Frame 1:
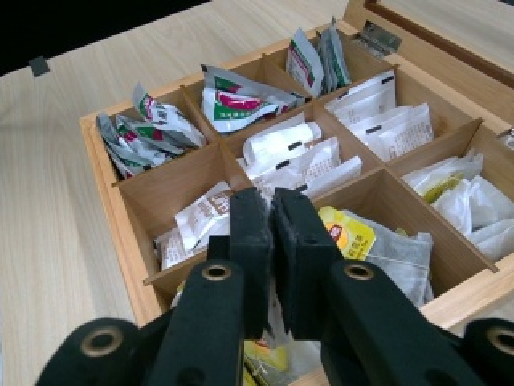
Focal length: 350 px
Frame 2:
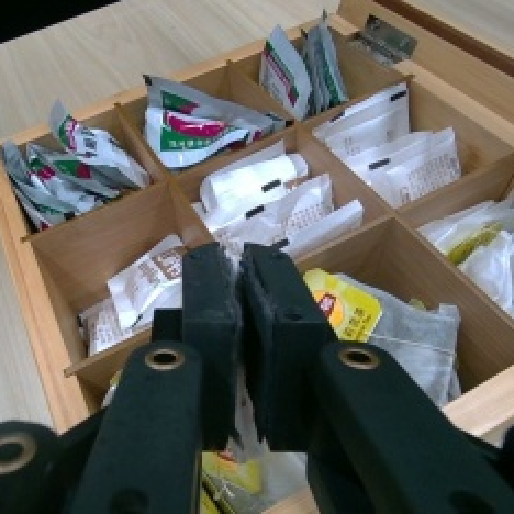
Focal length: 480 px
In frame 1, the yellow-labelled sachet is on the right.
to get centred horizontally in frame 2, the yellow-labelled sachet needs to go left.
